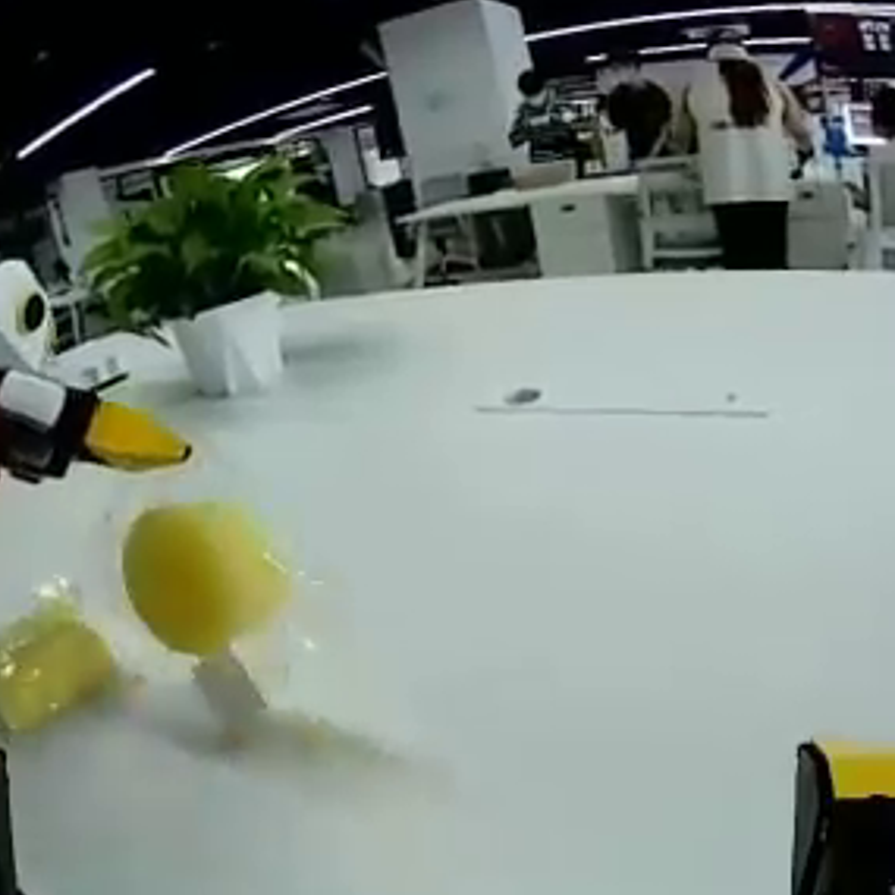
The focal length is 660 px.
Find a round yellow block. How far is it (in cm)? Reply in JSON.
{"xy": [202, 576], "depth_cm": 28.6}
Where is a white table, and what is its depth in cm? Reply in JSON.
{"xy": [714, 635], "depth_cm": 31.1}
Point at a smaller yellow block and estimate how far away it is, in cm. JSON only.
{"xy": [42, 661], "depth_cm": 35.6}
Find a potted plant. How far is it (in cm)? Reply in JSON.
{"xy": [199, 265], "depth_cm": 79.2}
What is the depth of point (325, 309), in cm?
136.5
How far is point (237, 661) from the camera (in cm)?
30.5
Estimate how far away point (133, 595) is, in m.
0.30
